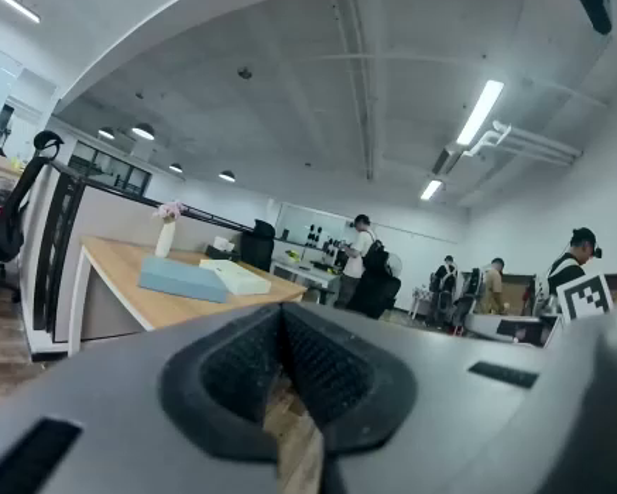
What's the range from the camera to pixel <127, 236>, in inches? 36.1 inches
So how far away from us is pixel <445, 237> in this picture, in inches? 210.0 inches
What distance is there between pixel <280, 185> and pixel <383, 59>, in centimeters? 450.3 centimeters
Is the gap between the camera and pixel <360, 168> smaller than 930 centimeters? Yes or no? yes
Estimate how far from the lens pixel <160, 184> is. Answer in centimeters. 555.8 centimeters
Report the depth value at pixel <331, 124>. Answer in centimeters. 378.1 centimeters
